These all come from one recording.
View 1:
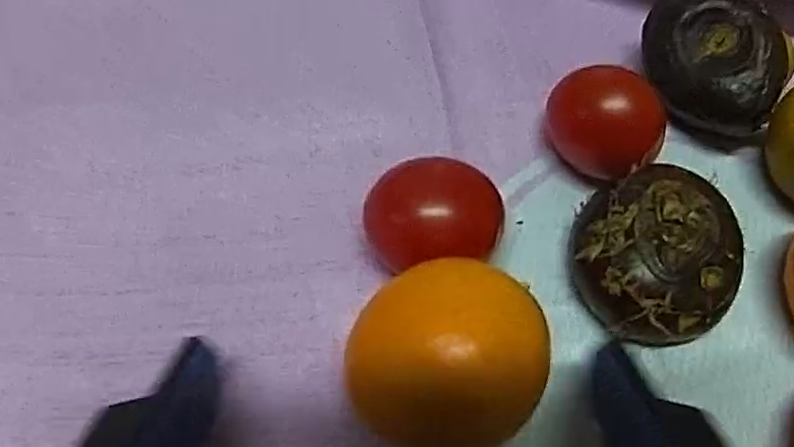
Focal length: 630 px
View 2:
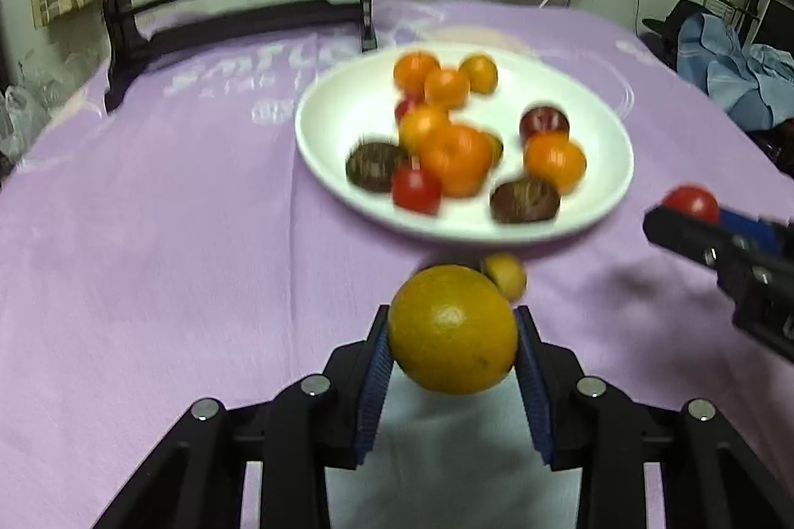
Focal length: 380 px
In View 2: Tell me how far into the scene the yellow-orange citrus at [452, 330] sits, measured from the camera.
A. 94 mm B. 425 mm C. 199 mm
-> A
